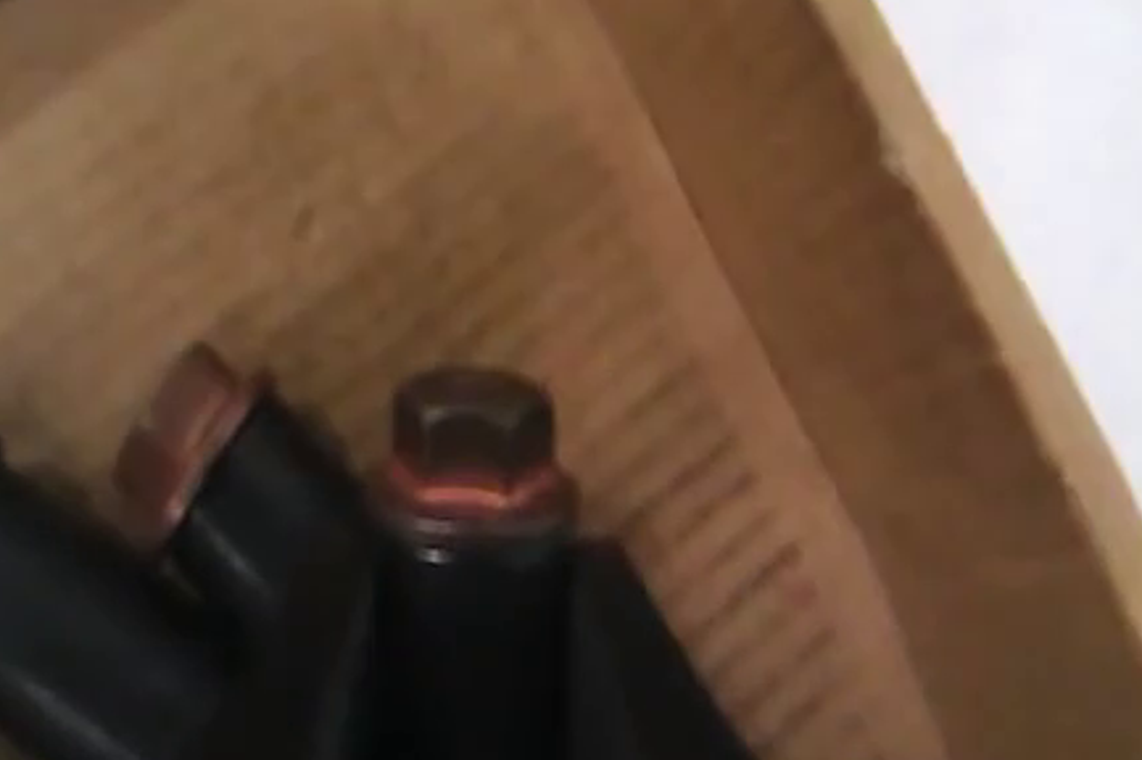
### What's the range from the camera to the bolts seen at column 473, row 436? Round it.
Approximately 4 inches.

